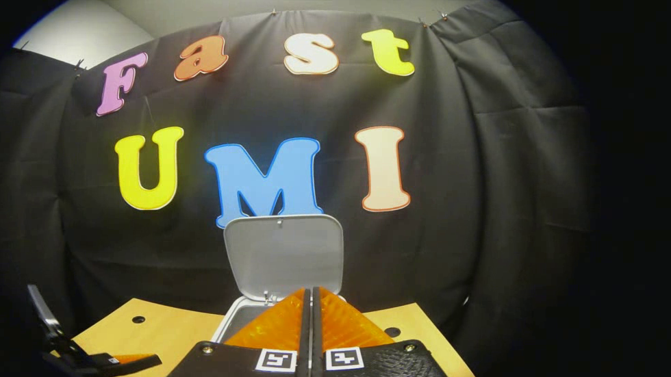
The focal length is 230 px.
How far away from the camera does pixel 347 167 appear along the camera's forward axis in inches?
25.49

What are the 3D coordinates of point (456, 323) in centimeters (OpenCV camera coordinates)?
(55.8, 65.5, 68.0)

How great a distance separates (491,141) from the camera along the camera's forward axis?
638 millimetres

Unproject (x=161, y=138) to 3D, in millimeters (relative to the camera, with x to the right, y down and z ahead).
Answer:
(-547, -192, 521)

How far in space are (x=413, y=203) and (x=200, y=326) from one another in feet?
2.745

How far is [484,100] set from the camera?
0.635 meters

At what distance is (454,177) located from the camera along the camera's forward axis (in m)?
0.704

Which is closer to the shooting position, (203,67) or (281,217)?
(281,217)

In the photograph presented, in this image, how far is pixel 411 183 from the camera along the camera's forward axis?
0.684 metres

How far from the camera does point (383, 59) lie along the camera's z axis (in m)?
0.652

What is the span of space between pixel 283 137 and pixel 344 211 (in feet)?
1.006

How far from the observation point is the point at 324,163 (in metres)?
0.635

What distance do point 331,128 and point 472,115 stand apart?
22.41 inches

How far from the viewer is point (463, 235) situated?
715mm

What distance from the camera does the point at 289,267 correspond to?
340 millimetres

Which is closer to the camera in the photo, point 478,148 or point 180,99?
point 180,99

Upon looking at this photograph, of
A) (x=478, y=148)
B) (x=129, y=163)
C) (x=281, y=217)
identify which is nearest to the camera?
(x=281, y=217)

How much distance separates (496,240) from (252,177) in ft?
2.800

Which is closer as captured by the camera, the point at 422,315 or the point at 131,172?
the point at 131,172

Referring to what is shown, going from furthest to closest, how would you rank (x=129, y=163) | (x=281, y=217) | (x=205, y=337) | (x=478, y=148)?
1. (x=478, y=148)
2. (x=129, y=163)
3. (x=205, y=337)
4. (x=281, y=217)

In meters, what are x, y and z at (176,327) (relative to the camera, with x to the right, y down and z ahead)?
(-0.492, 0.504, 0.419)

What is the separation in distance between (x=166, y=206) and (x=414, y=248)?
843 mm

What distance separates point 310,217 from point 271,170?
33.4 centimetres
